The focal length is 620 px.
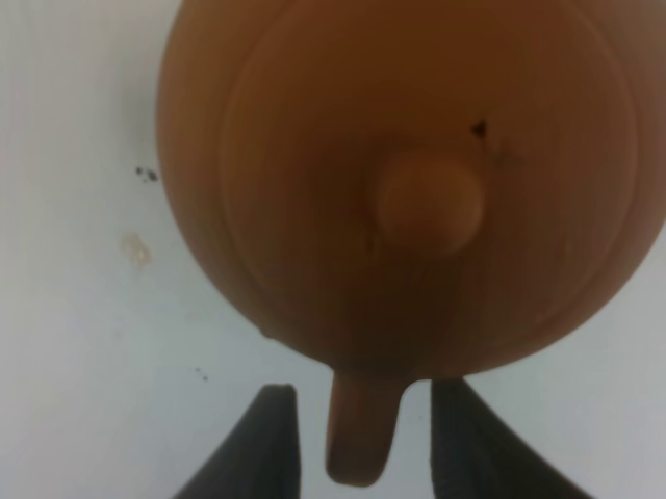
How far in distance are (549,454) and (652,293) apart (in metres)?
0.05

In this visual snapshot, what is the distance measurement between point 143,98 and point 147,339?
63 millimetres

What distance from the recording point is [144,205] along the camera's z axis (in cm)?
15.3

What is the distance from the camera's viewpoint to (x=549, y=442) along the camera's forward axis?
0.16 m

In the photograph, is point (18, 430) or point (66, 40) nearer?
point (66, 40)

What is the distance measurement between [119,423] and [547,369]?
0.12m

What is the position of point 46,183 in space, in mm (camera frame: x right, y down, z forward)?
(-70, -17, 155)

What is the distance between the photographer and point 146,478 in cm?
18.4

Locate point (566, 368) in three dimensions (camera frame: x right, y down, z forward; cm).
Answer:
(5.7, 2.8, 15.3)

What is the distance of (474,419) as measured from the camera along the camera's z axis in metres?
0.10

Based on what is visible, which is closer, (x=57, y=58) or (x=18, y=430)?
(x=57, y=58)

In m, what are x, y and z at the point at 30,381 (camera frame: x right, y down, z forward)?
(-0.084, 0.036, 0.178)

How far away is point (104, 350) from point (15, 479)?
0.06 m

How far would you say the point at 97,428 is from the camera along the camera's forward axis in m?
0.18

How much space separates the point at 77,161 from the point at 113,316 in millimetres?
41

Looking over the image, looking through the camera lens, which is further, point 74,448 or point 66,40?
point 74,448

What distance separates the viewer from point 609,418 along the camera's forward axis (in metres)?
0.15

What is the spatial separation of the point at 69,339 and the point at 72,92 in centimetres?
6.6

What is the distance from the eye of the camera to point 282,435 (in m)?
0.10

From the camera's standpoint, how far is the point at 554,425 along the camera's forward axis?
0.16 m

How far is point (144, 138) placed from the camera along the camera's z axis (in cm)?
14.7
